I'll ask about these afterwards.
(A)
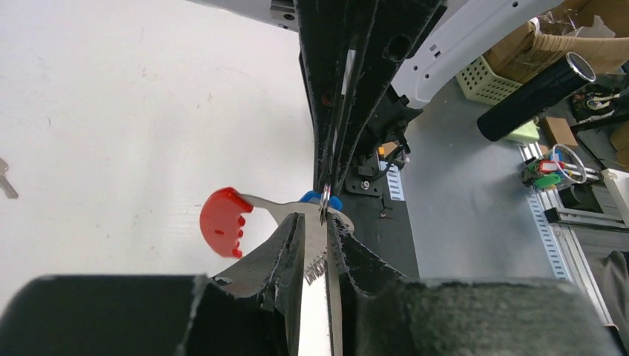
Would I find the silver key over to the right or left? left
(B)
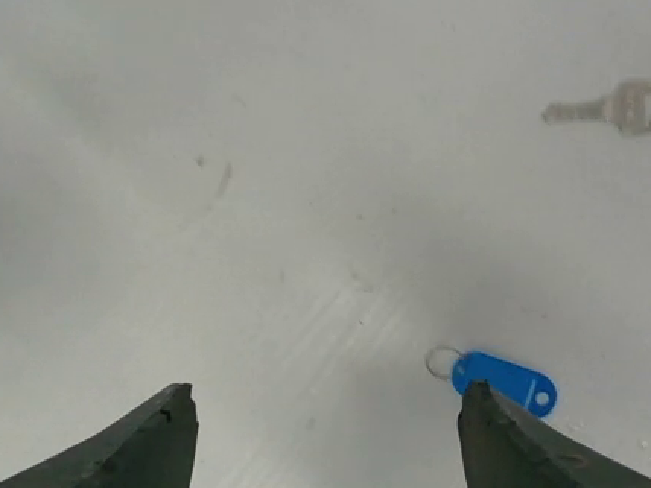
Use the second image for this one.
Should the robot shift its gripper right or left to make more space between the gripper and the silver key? left
